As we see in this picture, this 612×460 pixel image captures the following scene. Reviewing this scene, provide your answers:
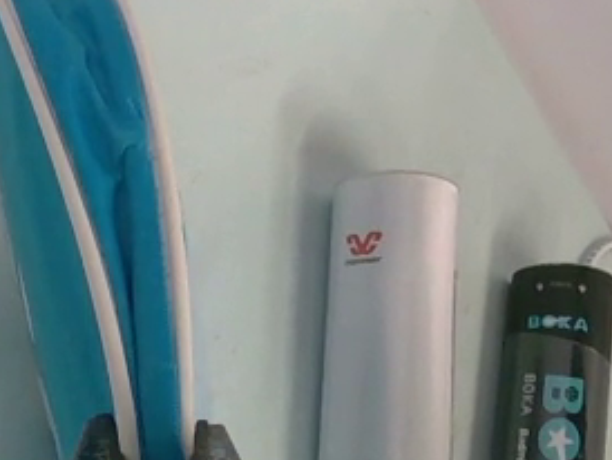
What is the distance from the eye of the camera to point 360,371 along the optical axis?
435mm

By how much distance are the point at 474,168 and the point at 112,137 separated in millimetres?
497

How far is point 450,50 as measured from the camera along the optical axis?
0.615 m

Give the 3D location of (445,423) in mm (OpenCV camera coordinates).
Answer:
(68, 96, 439)

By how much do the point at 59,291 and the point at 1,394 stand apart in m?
0.199

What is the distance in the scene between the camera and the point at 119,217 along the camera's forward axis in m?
0.137

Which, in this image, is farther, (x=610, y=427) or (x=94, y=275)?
(x=610, y=427)

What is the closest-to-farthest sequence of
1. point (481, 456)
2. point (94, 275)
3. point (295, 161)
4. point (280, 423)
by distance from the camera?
point (94, 275) < point (280, 423) < point (295, 161) < point (481, 456)

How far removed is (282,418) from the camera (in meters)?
0.440

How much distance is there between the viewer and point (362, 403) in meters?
0.430

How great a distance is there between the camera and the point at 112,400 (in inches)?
4.99

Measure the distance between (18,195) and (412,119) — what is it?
1.418 ft

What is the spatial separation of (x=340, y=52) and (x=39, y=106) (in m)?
0.390

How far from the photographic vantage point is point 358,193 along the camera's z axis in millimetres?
460

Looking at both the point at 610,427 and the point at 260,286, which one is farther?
the point at 610,427

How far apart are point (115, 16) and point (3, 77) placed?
0.023 m

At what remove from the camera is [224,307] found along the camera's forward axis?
0.421 meters

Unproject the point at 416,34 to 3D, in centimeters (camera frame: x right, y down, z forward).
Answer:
(6.7, -12.1, 58.6)

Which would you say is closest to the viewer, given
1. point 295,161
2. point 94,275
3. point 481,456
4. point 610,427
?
point 94,275

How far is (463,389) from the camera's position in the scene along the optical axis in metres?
0.572

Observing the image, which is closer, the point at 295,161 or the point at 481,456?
the point at 295,161

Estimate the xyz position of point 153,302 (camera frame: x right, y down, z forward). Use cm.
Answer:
(-2.4, 1.1, 13.2)

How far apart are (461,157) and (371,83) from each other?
0.328 ft
